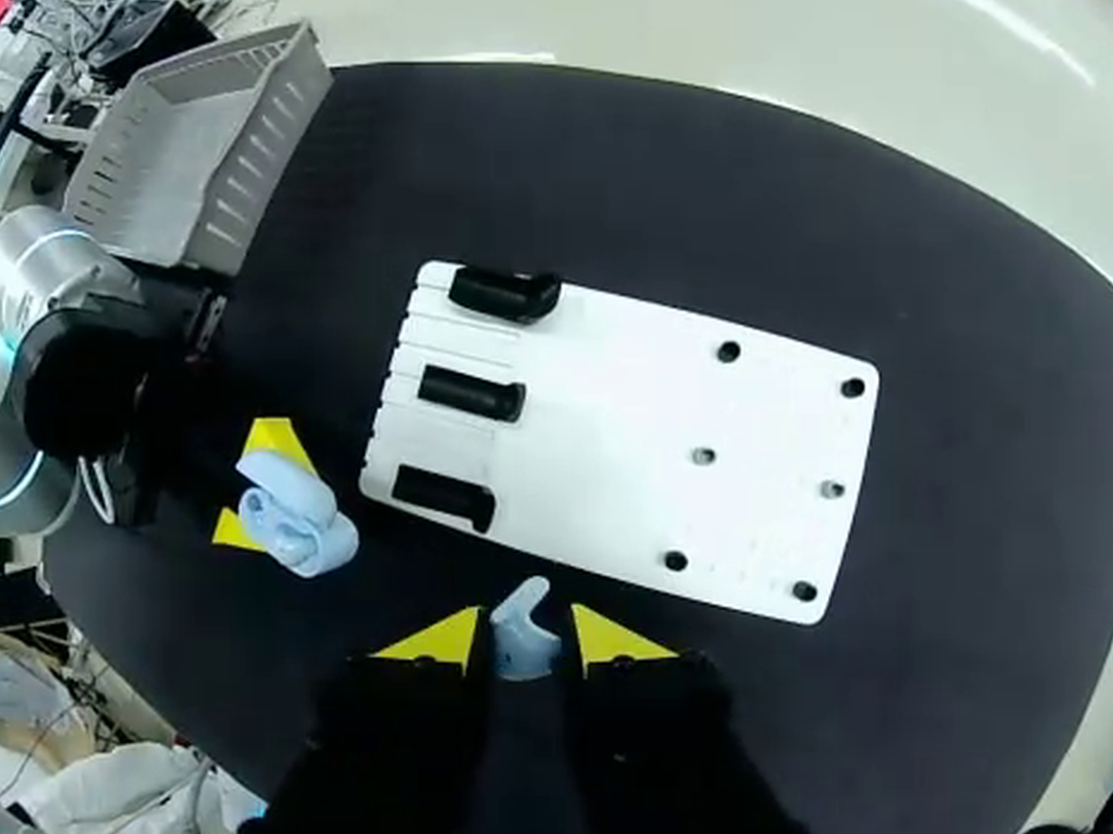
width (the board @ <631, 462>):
6 inches
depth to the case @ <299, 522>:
7 inches
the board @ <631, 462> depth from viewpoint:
11 inches
